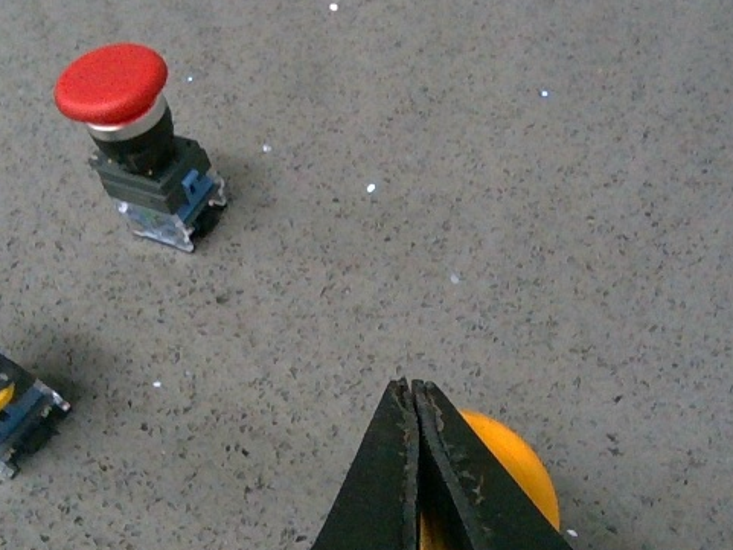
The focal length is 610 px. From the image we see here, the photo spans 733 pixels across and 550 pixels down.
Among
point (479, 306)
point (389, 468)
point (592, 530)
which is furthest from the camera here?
point (479, 306)

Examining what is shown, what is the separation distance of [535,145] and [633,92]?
63 millimetres

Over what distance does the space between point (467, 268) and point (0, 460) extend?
181 millimetres

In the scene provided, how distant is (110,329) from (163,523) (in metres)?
0.080

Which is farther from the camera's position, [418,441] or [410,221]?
[410,221]

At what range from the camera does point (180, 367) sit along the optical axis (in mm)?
225

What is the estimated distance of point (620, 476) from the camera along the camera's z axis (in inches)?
7.72

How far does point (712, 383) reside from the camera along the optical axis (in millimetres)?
212

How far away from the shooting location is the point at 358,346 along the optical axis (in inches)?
8.96

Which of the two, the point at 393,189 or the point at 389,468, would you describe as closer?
the point at 389,468

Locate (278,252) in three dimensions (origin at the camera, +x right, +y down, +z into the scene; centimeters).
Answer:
(-3.7, -1.0, 25.5)

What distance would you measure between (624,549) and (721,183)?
0.162 metres

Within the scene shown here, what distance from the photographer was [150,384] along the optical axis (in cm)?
22.1

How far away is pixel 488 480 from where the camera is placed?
0.247 ft

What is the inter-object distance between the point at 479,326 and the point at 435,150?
0.097 m

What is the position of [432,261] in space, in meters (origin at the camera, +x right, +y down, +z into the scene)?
(0.026, -0.006, 0.248)

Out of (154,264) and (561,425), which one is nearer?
(561,425)

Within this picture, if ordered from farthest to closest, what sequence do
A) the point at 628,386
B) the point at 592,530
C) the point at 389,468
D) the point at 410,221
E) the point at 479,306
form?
the point at 410,221 → the point at 479,306 → the point at 628,386 → the point at 592,530 → the point at 389,468

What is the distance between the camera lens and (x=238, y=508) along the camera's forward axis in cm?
19.5

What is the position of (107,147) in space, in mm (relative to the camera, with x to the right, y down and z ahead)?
(-90, -45, 206)

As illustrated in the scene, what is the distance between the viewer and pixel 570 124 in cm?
29.0

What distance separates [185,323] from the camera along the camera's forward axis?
0.236m
